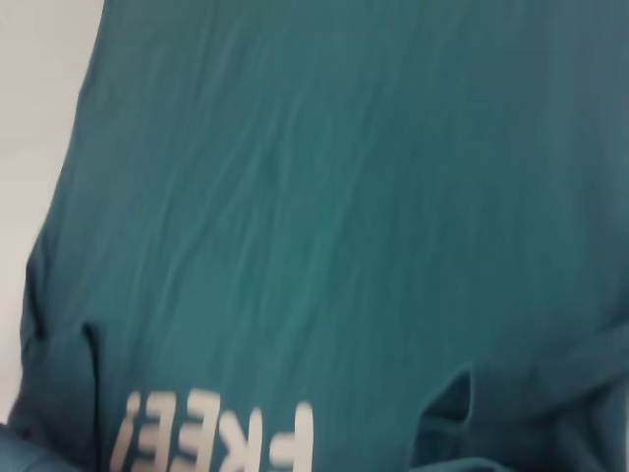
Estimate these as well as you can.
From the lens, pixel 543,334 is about 26.8 centimeters away.
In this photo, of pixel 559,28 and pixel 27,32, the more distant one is pixel 27,32.
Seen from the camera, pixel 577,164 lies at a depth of 27.8 centimeters.
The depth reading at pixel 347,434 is 31.0 centimeters.
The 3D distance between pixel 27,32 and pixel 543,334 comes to 80.5 centimeters.
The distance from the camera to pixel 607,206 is 26.6 centimeters.
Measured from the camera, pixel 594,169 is 27.3 centimeters away.
